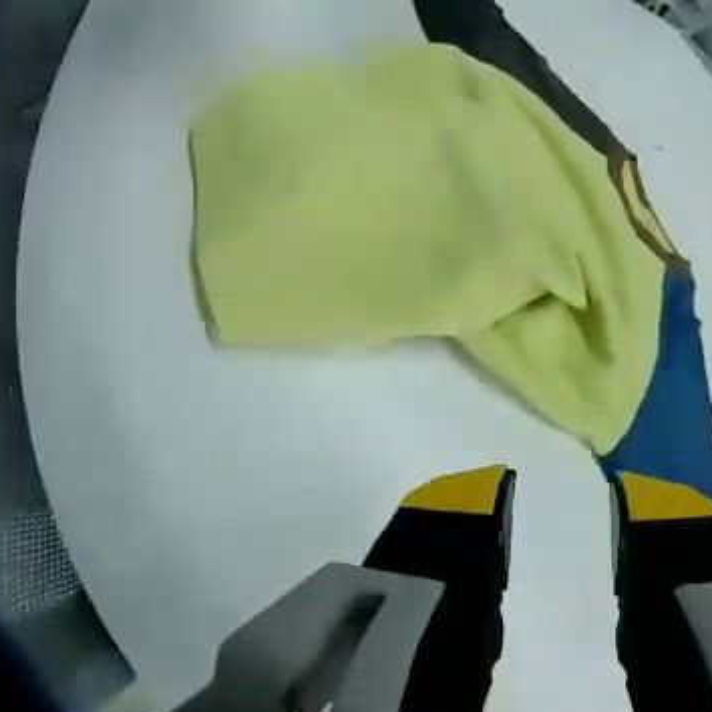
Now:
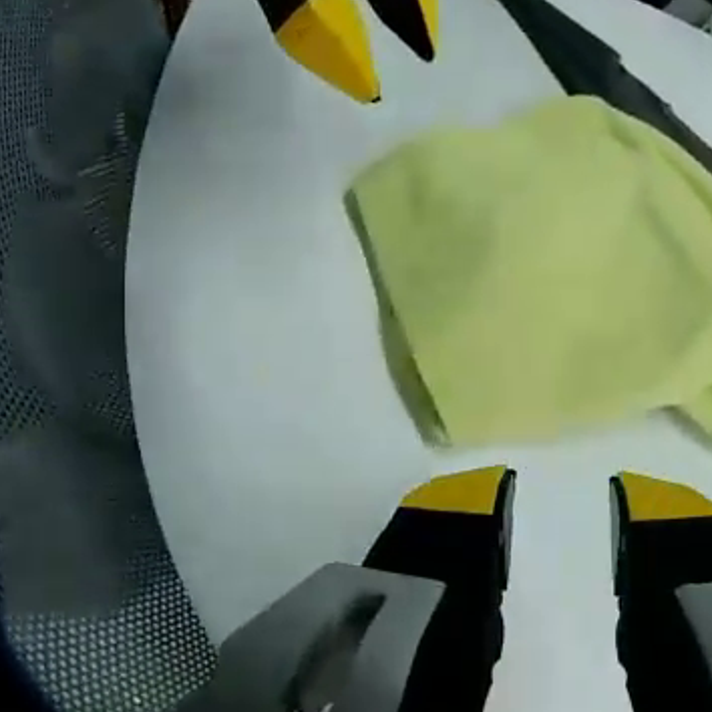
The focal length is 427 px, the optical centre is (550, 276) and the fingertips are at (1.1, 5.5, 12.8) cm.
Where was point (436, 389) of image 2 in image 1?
[214, 294]
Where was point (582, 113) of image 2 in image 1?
[432, 58]
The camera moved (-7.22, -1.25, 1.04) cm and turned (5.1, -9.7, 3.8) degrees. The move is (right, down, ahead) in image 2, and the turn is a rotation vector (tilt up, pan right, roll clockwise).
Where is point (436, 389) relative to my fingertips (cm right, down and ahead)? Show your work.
Match in image 1: (214, 294)
Lens distortion: too large to triangulate
Estimated depth ≈ 14.3 cm
Right of the camera ≈ -4.0 cm
Down from the camera ≈ 4.0 cm
From the fingertips = (right, down, depth) - fingertips = (-4.0, 4.0, 14.3) - (1.1, 5.5, 12.8) = (-5.1, -1.5, 1.5) cm
Between the fingers? no
